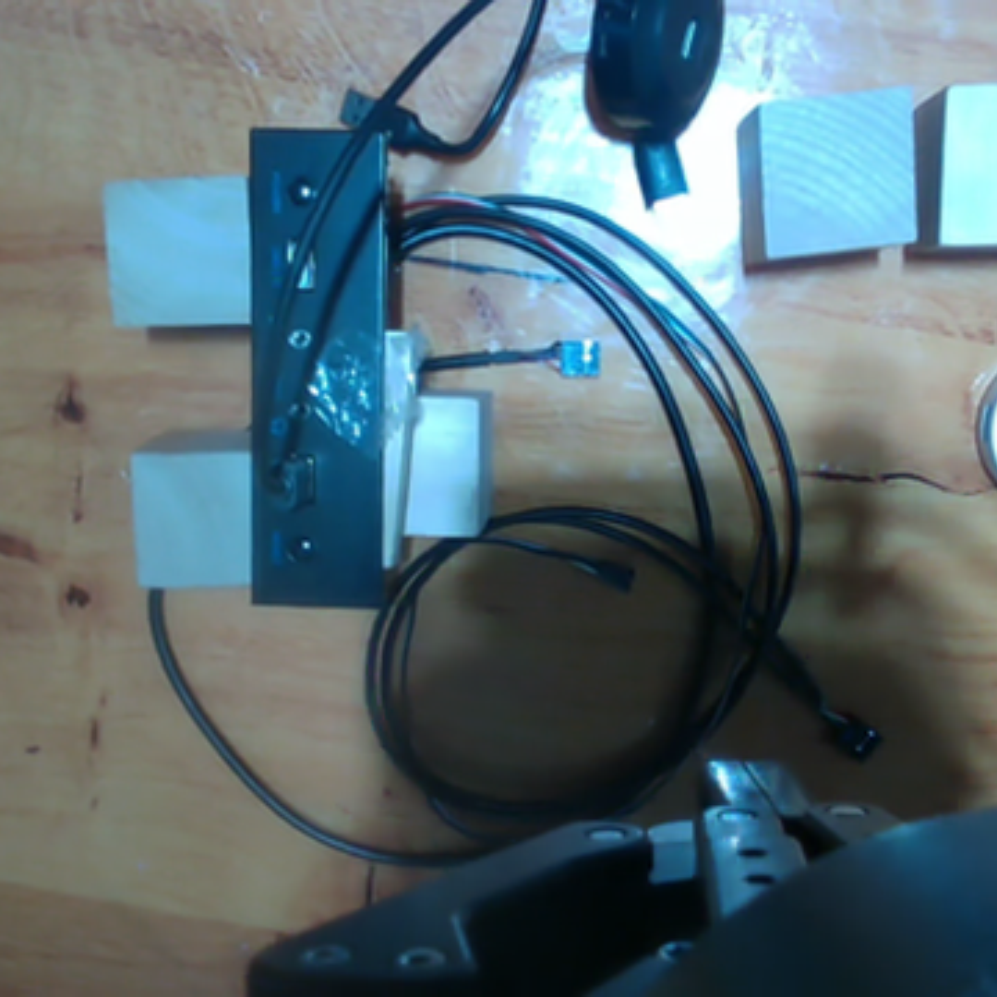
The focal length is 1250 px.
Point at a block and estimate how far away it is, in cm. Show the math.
Location: (826, 148)
Opposite edges: (742, 185), (912, 167)
Span in pixels = sqrt((912 - 742)^2 + (185 - 167)^2) = 171 px
Physical span ≈ 5.5 cm
Depth = focal length * physical span / span in pixels = 1250 * 5.5 / 171 = 40.2 cm
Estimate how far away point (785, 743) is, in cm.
48.4
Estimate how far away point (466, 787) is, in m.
0.494
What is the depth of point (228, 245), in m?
0.415
